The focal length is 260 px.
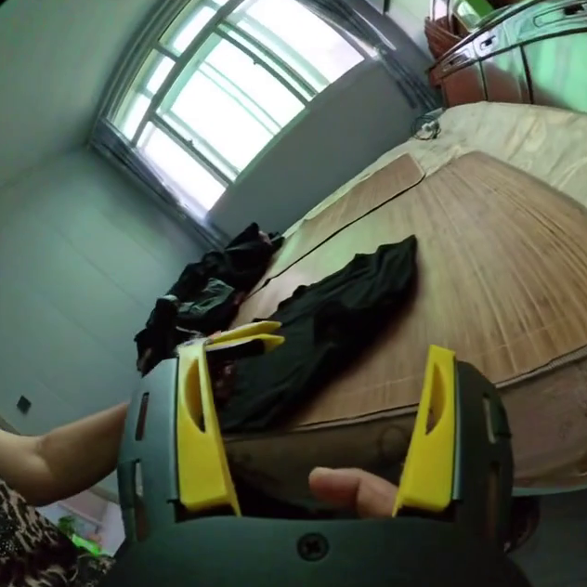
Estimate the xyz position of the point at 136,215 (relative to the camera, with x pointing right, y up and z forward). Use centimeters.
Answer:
(-179.9, 95.9, 270.5)

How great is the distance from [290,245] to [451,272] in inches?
44.93

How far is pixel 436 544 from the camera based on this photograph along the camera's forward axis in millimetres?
30

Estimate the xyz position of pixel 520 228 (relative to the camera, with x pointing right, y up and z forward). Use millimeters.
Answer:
(318, 113, 284)

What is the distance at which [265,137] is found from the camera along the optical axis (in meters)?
2.512

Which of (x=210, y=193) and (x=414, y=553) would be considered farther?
(x=210, y=193)

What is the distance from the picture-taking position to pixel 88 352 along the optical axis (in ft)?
6.026

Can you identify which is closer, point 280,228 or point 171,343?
point 171,343

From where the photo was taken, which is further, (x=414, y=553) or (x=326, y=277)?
(x=326, y=277)

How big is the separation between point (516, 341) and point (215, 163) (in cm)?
308.9

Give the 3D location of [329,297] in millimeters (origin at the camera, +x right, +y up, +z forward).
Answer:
(79, -8, 576)

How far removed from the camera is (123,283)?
7.627 ft

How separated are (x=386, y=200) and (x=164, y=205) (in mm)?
2889

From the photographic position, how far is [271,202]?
2.603m

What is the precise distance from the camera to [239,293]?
135.5cm

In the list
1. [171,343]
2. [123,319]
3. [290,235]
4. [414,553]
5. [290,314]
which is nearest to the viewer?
[414,553]

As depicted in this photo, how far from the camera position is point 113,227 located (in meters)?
2.467

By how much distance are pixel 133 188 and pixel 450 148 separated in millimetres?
3301

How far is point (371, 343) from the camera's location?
362 millimetres

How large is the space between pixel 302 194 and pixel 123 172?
7.451 ft

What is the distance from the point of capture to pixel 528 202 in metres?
0.303

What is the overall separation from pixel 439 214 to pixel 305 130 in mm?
2084

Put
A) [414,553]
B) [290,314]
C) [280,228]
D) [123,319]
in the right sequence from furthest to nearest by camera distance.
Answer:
[280,228] > [123,319] > [290,314] > [414,553]
